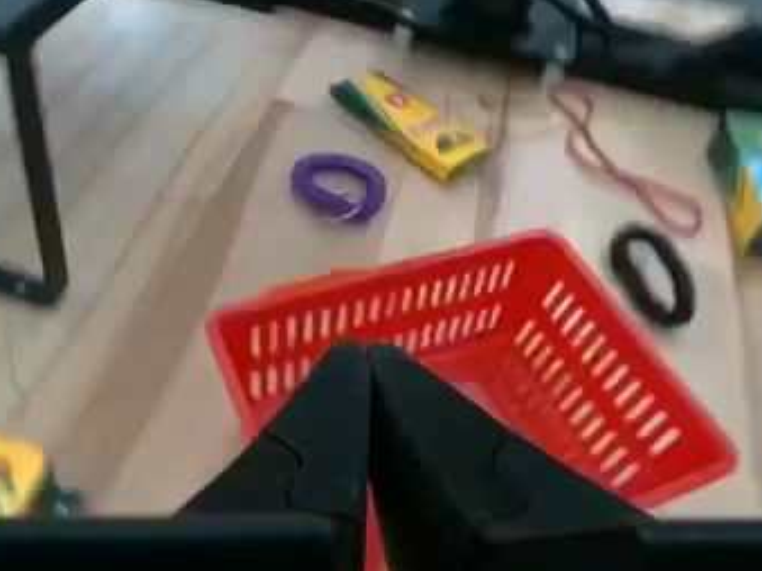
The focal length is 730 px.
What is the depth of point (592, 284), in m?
0.281
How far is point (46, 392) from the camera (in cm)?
29.3
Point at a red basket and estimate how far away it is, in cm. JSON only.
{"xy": [497, 306], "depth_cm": 31.5}
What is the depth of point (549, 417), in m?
0.305
